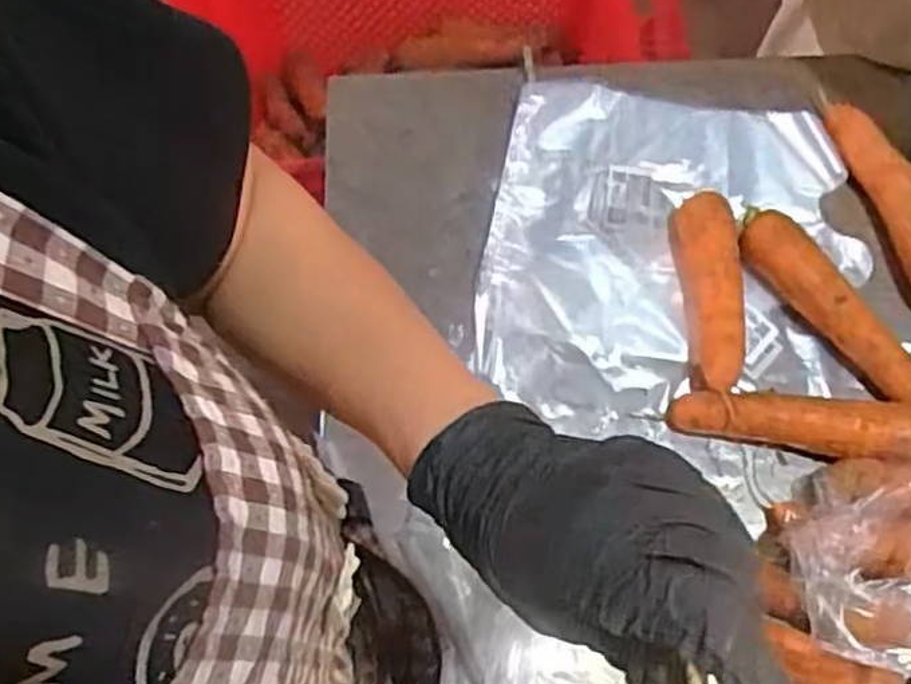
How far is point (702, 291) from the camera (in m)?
0.666
